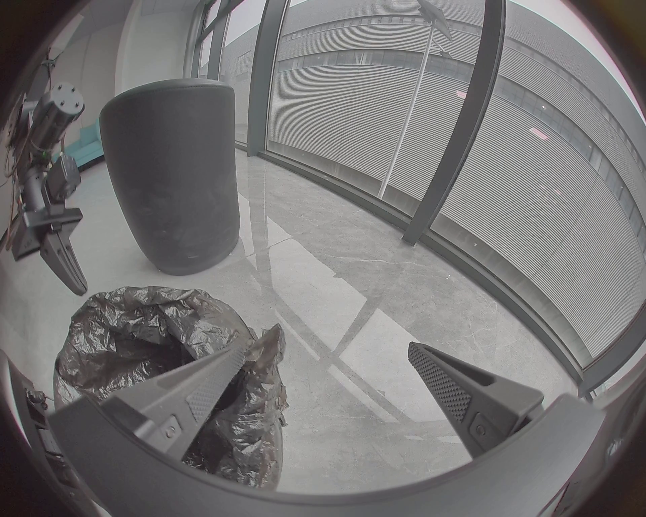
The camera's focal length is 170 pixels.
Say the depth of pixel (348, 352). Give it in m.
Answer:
0.353 m
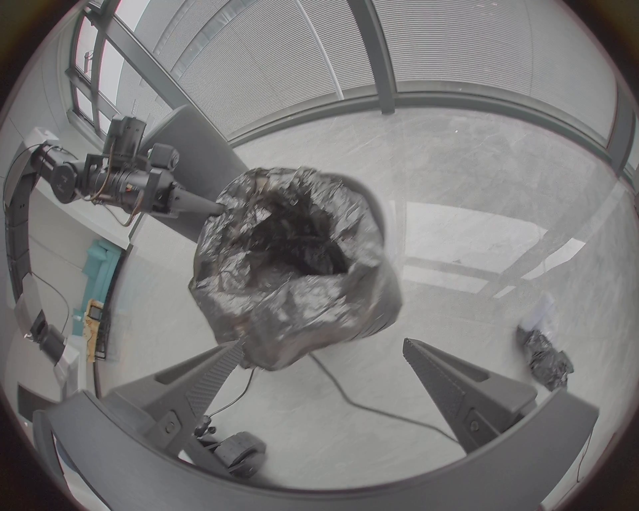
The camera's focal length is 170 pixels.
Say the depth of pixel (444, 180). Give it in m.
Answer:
0.397 m
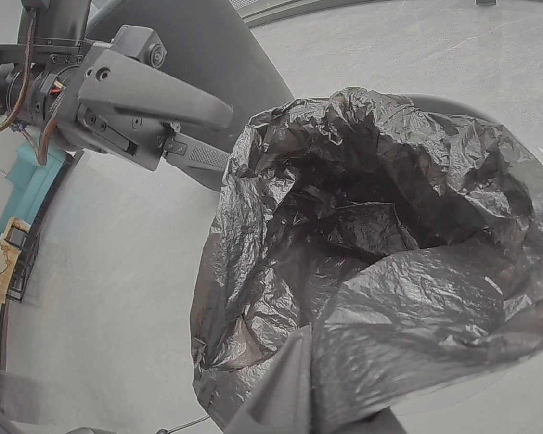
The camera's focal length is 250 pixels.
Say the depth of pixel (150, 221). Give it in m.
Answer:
0.812 m
